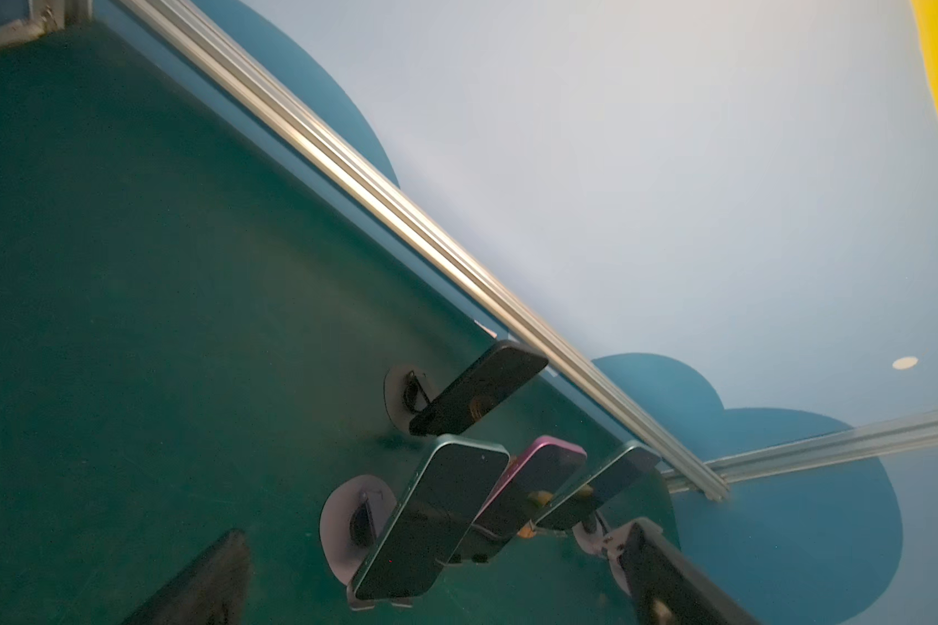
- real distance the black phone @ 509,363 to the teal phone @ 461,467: 11cm
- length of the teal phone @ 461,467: 14cm
